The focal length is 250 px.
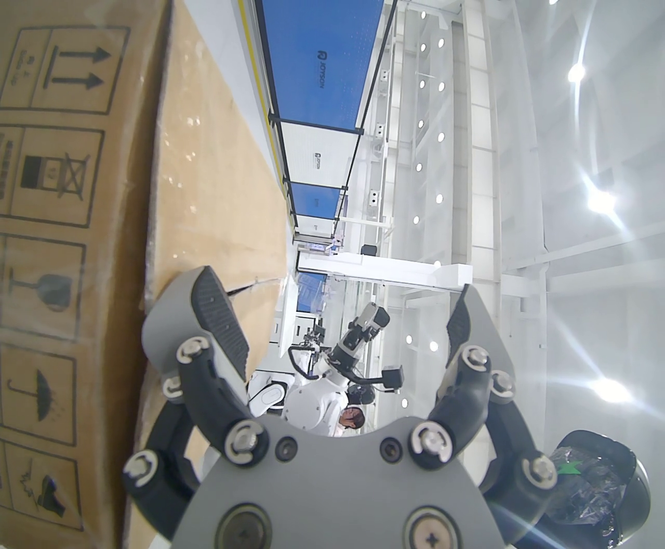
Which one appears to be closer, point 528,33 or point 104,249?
point 104,249

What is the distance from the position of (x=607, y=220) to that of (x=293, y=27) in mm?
4387

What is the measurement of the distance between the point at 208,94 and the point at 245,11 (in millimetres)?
2694

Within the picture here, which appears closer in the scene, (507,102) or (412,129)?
(507,102)

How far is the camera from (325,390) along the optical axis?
46.5 cm

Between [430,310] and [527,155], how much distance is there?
369.1 cm

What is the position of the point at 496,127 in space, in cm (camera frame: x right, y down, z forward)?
(322.8, -303.2, 490.7)

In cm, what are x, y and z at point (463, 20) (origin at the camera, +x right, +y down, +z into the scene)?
(275.6, -565.9, 504.0)

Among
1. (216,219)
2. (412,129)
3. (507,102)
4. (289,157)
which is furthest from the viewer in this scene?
(412,129)

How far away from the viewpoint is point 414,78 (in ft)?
21.785

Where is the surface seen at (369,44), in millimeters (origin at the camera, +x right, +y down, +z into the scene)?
(252, -1939, 1994)

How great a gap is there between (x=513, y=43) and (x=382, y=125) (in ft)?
10.097

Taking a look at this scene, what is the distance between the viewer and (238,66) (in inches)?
75.41

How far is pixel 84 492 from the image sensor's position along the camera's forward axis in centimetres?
7.9

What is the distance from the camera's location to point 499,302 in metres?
4.822

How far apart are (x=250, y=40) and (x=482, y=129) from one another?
15.948 ft

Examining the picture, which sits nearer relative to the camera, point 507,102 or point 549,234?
point 549,234

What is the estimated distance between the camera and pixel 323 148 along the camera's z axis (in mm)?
3260

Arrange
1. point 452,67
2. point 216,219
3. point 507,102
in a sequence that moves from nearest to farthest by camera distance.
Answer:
point 216,219 → point 507,102 → point 452,67

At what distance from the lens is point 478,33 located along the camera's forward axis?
4.982 m

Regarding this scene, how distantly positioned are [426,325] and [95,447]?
21.482ft

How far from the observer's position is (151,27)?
0.078m

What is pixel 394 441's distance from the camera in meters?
0.062
